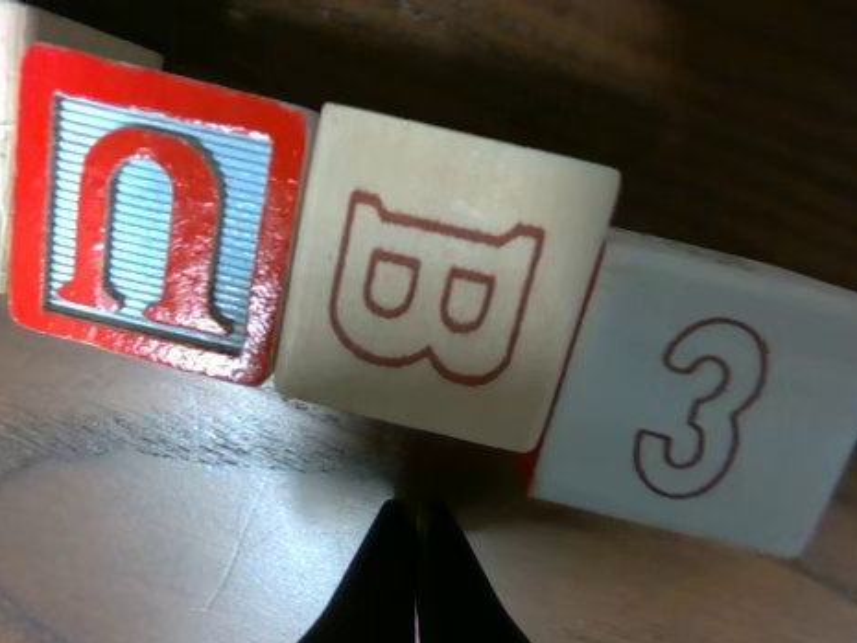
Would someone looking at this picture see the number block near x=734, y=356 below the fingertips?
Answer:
no
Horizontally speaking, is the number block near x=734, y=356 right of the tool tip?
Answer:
yes
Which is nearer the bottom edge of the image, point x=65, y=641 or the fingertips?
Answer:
point x=65, y=641
